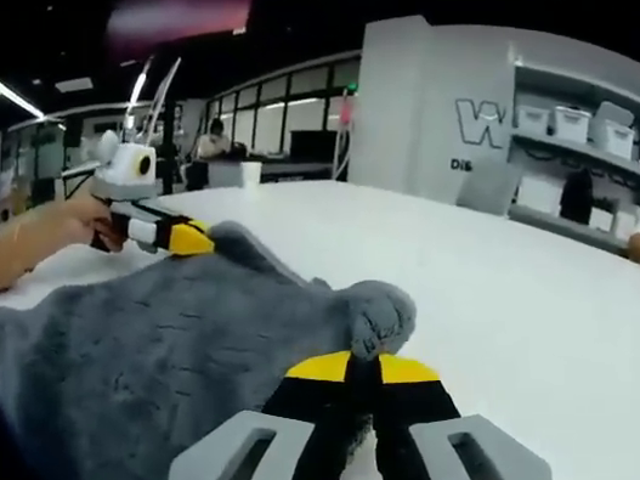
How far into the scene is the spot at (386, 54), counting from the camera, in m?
2.158m
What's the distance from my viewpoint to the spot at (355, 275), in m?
0.289m
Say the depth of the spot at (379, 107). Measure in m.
2.376m
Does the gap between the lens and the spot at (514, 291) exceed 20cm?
yep
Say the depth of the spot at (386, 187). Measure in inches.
100.0in
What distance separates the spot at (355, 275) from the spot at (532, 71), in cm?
207.3cm
